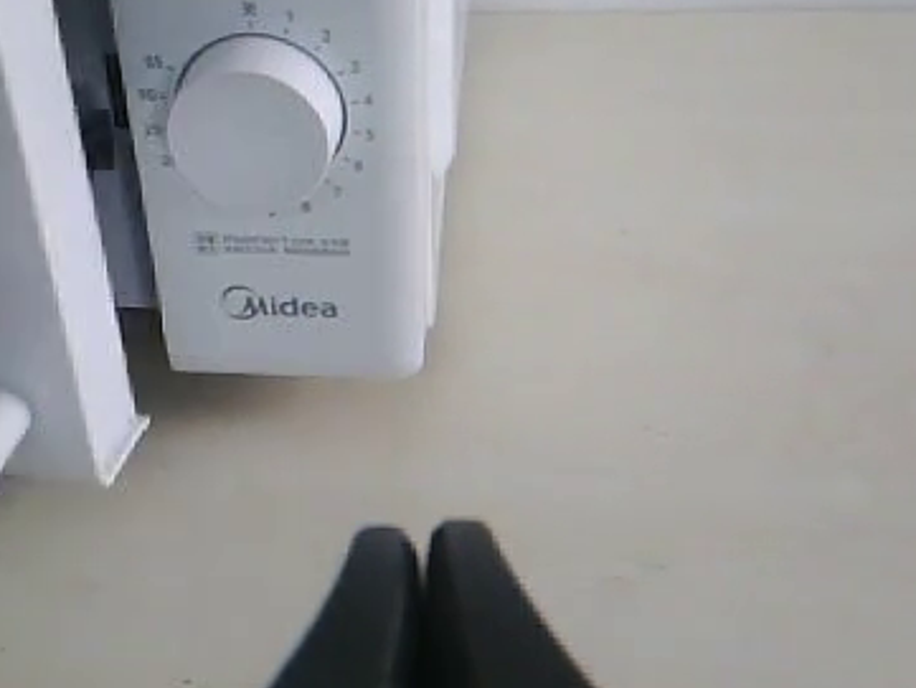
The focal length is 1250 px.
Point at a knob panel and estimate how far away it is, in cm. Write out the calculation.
Position in the image: (257, 130)
Edges: (176, 87), (330, 164)
Apparent span = √((330 − 176)² + (164 − 87)²) = 172 px
True span ≈ 4.4 cm
Distance from the camera = focal length × true span ÷ apparent span = 1250 × 4.4 ÷ 172 = 32.0 cm
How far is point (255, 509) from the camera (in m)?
0.368
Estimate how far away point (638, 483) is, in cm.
37.4
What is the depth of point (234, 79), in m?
0.316
